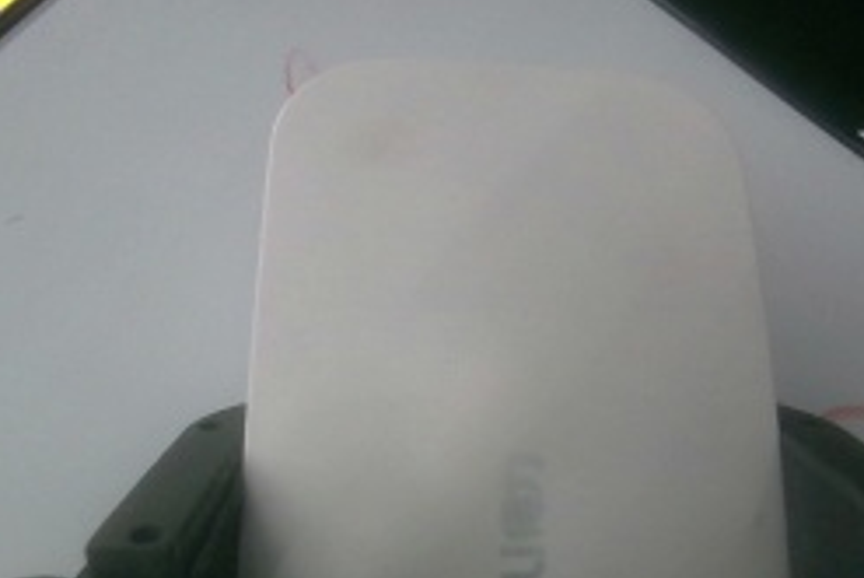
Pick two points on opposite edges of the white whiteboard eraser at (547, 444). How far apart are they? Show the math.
Real size ≈ 5.7 cm
Edge pixels: (246, 444), (774, 444)
Apparent size = 774 − 246 = 528 px
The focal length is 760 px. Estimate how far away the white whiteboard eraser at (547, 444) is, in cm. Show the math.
Distance = focal length × real size / apparent size = 760 × 5.7 / 528 = 8.2 cm
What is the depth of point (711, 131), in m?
0.090
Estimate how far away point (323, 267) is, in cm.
8.5
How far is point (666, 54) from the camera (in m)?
0.125
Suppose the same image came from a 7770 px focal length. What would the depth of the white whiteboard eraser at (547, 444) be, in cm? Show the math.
Distance = focal length × real size / apparent size = 7770 × 5.7 / 528 = 83.9 cm
